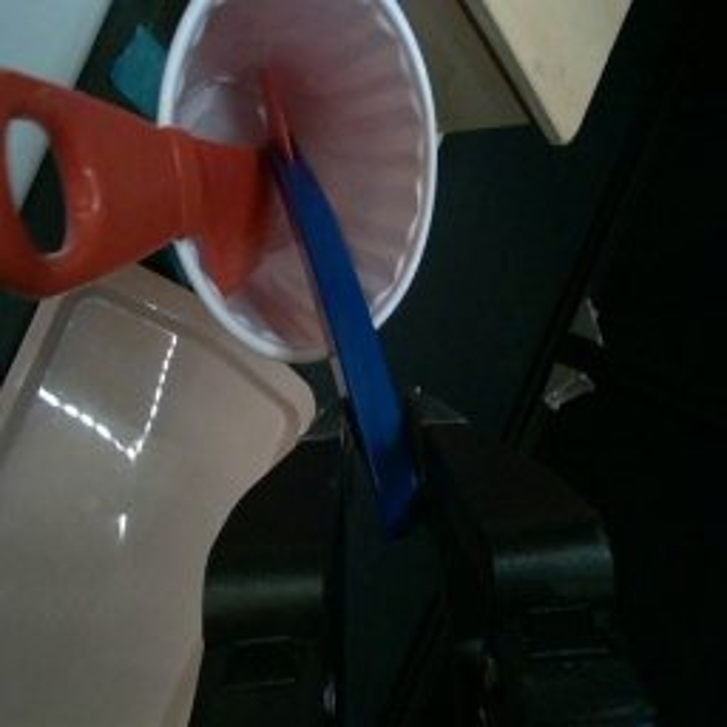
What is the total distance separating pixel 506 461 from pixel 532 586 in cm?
2.7

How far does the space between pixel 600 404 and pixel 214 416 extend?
271 millimetres

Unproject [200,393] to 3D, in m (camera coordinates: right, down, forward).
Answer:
(-0.088, 0.013, 0.237)

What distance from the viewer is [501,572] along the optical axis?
0.242ft

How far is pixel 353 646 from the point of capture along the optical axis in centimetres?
32.0

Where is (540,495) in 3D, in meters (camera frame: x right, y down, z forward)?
(0.033, 0.019, 0.084)

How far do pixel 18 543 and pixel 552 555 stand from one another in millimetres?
235

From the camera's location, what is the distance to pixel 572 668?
0.07 metres

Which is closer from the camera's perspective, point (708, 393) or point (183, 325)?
point (183, 325)

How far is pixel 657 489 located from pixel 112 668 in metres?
0.34

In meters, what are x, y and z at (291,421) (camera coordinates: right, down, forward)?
(-0.044, 0.026, 0.260)

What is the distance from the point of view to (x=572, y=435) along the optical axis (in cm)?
33.6

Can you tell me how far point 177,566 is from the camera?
0.801ft

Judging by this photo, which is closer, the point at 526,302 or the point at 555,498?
the point at 555,498

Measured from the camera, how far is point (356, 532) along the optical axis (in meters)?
0.30

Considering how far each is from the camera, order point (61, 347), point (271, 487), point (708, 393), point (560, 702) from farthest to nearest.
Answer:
point (708, 393), point (61, 347), point (271, 487), point (560, 702)

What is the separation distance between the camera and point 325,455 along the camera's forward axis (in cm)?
10.3

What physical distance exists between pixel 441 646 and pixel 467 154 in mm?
275

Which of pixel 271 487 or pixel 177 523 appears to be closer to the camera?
pixel 271 487

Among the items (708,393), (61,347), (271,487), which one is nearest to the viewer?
(271,487)

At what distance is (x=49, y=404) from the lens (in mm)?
202

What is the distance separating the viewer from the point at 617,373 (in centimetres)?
32.6

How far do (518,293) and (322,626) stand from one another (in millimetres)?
306
